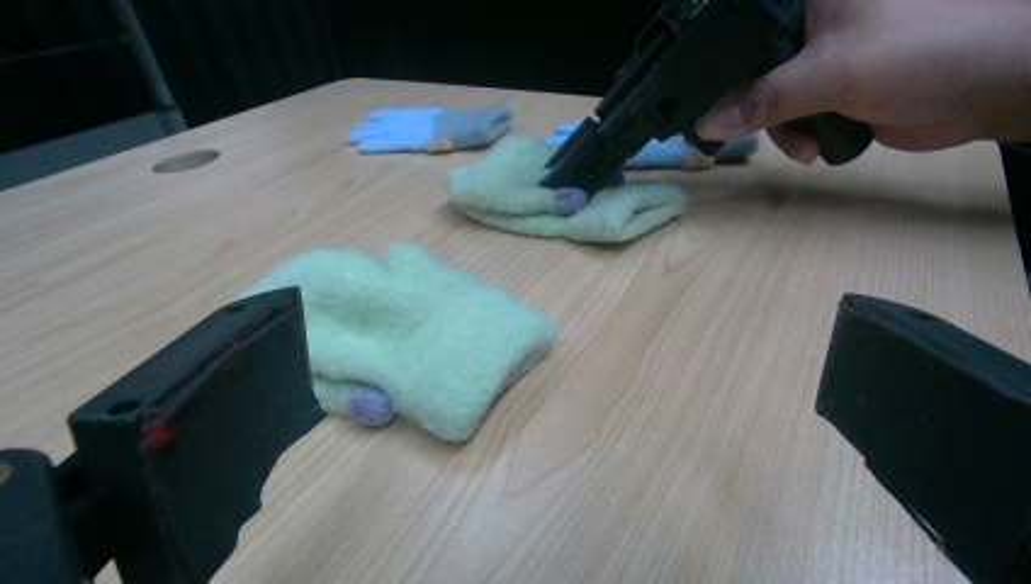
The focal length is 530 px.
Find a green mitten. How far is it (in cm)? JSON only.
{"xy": [499, 195], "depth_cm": 26.9}
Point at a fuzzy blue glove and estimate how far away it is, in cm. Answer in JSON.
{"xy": [434, 130], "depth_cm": 39.4}
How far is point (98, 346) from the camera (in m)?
0.22
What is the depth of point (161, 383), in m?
0.06
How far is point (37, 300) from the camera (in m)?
0.26
